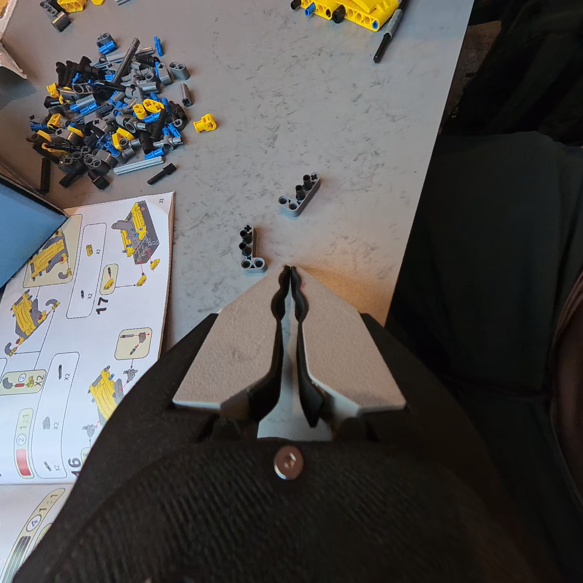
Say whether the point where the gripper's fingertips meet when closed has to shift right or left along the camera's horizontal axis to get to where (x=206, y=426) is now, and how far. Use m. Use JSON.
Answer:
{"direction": "left", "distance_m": 0.021}

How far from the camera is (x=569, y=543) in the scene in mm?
178

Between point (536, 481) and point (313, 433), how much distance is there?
20.5 centimetres

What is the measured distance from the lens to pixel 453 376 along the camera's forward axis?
25.7 centimetres

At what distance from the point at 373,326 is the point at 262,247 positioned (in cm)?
9.6

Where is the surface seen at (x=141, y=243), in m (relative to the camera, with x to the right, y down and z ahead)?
(-0.106, -0.033, 0.172)

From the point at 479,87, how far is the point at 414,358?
83.8 cm

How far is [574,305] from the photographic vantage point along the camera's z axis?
0.670 ft

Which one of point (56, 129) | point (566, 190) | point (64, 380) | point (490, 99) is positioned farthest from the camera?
point (490, 99)

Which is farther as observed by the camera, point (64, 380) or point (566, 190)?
point (566, 190)

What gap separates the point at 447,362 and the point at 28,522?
0.336 metres

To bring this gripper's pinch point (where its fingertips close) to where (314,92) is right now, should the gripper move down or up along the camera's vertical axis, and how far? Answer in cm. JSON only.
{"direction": "up", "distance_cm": 13.6}

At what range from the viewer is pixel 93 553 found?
0.128 ft

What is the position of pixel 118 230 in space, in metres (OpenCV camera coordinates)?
(-0.125, -0.044, 0.177)

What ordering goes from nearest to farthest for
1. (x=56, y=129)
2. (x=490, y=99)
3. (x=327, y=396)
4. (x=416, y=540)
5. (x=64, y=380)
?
(x=416, y=540) < (x=327, y=396) < (x=64, y=380) < (x=56, y=129) < (x=490, y=99)

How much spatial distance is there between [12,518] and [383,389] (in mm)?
197

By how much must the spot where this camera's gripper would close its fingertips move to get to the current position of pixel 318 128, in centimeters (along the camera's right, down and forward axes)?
(2.0, -10.4, 2.5)

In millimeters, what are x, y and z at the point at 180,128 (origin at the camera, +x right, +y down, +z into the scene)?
(-87, -128, 192)

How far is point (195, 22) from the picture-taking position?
22.2 centimetres

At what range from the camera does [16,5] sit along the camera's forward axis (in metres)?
0.266

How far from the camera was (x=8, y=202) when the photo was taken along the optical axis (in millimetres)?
152

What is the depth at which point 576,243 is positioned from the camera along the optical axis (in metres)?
0.217

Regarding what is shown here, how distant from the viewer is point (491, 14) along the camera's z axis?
807mm

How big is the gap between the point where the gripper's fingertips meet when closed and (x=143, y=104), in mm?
178

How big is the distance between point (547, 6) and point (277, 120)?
76.9cm

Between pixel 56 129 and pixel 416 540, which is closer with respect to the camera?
pixel 416 540

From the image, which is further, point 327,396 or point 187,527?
point 327,396
